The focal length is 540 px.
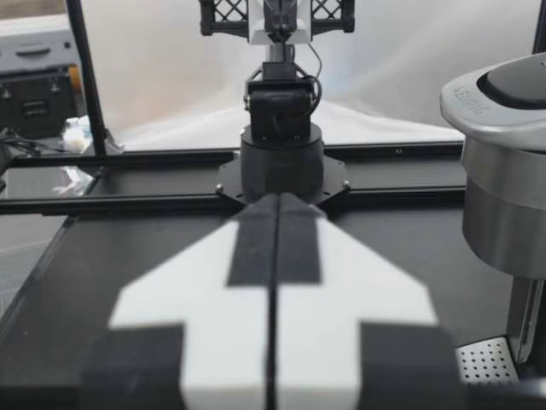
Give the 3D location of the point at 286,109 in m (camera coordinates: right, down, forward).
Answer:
(0.021, -0.138, 0.726)

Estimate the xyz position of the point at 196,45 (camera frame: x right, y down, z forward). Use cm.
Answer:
(-13.3, -30.1, 97.6)

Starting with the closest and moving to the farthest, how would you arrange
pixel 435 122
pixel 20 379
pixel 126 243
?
pixel 20 379, pixel 126 243, pixel 435 122

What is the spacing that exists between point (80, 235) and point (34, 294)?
14.1 centimetres

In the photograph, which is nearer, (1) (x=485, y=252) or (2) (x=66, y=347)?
(1) (x=485, y=252)

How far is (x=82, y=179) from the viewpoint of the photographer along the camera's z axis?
0.943m

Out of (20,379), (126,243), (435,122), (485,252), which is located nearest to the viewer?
(485,252)

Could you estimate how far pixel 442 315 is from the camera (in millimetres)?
590

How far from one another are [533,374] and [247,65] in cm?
73.7

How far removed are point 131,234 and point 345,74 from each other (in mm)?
523

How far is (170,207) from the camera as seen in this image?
0.840m

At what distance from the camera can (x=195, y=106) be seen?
1.037 m

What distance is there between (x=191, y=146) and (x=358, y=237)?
41.1 centimetres

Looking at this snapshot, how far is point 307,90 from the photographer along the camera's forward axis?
2.342ft

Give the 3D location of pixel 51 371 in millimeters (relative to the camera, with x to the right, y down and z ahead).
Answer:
(-216, 156, 536)

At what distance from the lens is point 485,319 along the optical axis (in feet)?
1.913

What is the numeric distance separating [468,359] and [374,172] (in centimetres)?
46.4

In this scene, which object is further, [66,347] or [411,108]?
[411,108]

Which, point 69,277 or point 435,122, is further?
point 435,122

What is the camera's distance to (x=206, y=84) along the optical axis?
101.8 centimetres

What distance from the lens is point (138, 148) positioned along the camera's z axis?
1.029 meters

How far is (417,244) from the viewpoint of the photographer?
72.0 centimetres

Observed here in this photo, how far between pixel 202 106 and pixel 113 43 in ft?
0.636
